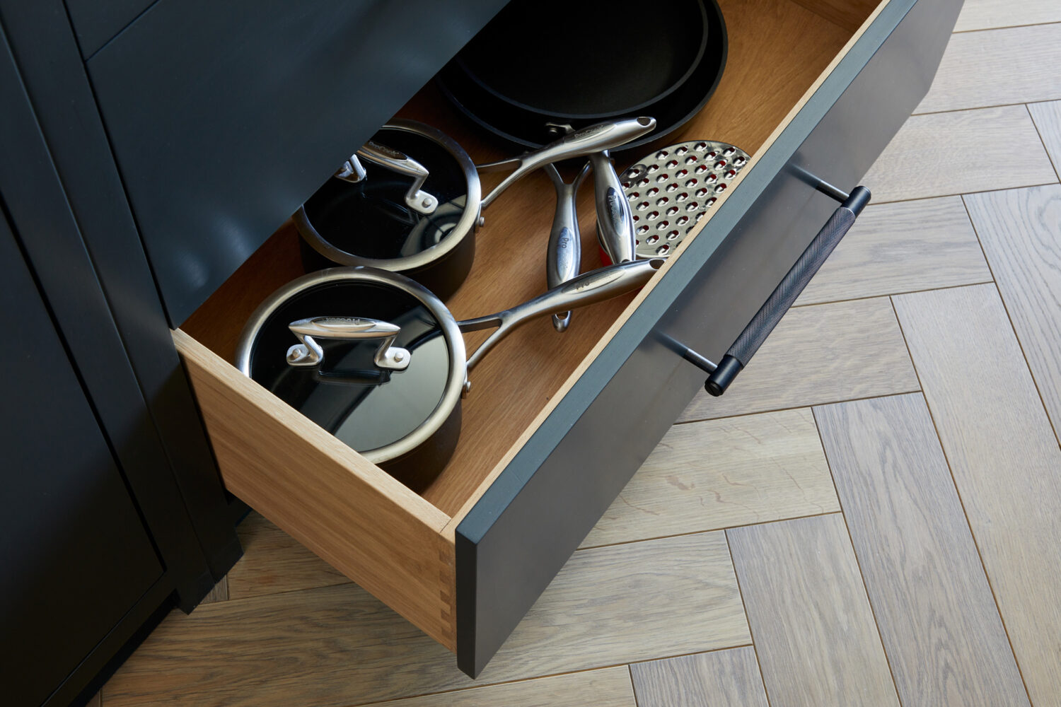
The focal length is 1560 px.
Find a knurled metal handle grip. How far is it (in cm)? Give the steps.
Position in the image: (786, 293)
Edges: (710, 392), (867, 189)
Apparent span = √((867 - 710)² + (392 - 189)²) = 257 px
True span ≈ 20.0 cm
Depth = focal length · true span / apparent span = 1560 · 20.0 / 257 = 121.4 cm
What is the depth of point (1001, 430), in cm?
160.1
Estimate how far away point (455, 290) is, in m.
1.306
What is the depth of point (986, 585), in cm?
151.0
